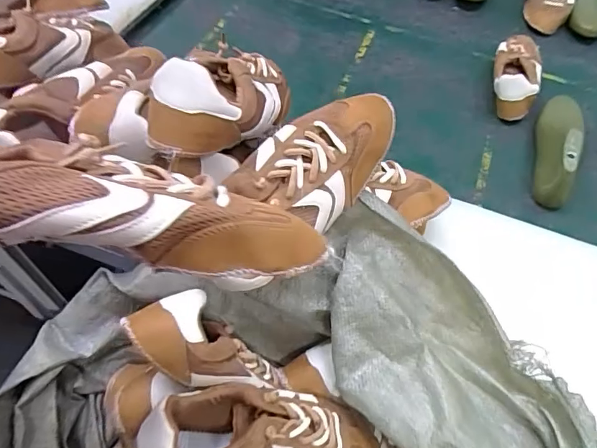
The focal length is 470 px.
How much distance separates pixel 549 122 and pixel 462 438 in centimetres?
54.2

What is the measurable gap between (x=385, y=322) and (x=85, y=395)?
1.139ft

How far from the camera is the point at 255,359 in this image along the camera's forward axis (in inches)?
19.58

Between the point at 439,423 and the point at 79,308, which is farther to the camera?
the point at 79,308

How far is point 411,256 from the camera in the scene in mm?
487

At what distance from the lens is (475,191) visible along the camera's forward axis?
710mm

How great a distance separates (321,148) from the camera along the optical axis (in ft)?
1.452

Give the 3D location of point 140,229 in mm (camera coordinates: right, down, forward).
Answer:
(-72, 3, 224)

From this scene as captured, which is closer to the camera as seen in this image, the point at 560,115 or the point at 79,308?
the point at 79,308

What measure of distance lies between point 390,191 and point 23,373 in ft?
1.368

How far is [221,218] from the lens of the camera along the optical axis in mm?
240

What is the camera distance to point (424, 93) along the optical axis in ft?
2.713

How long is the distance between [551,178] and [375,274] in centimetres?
36.9

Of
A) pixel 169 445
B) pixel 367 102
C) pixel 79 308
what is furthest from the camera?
pixel 79 308

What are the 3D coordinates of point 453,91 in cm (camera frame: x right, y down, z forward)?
(28.3, -24.0, 83.3)

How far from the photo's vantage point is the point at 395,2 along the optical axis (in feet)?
3.335

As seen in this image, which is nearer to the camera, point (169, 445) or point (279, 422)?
point (169, 445)

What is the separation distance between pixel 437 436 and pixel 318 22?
79.4 centimetres

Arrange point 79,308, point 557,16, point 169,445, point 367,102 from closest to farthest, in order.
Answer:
point 169,445 → point 367,102 → point 79,308 → point 557,16

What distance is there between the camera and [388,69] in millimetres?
882

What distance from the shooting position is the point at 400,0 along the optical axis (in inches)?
40.65

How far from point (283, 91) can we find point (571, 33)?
796 millimetres

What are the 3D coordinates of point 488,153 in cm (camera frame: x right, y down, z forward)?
(31.7, -11.8, 75.6)
